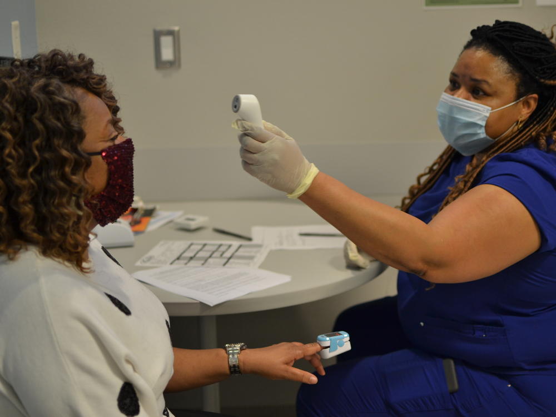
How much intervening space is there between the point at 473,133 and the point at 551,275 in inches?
14.8

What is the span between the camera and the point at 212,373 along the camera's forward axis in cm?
112

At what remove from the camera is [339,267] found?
1409 millimetres

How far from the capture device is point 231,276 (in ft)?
4.39

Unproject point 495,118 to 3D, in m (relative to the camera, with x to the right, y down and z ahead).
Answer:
(0.50, -0.21, 1.28)

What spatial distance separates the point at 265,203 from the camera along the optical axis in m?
2.14

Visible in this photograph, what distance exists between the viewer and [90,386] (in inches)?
29.8

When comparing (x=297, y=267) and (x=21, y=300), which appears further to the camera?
(x=297, y=267)

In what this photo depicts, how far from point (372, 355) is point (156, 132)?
1.17 metres

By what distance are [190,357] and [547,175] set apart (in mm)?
807

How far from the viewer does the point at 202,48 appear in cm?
210

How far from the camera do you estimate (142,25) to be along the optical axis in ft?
6.79

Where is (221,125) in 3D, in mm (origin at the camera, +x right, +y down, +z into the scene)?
(-219, -322, 2168)

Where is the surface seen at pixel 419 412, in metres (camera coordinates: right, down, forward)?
(0.30, 0.43, 1.17)

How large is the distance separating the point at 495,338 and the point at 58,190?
901 millimetres

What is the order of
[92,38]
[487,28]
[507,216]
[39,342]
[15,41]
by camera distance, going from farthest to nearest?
[92,38] → [15,41] → [487,28] → [507,216] → [39,342]

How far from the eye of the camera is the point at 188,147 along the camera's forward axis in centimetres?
218

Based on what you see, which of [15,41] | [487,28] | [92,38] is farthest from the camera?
[92,38]

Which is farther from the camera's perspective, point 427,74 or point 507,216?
point 427,74

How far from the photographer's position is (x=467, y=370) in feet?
3.92

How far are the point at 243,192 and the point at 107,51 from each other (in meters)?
0.74

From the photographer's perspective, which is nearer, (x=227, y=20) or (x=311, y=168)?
(x=311, y=168)

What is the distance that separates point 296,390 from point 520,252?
1.35 m
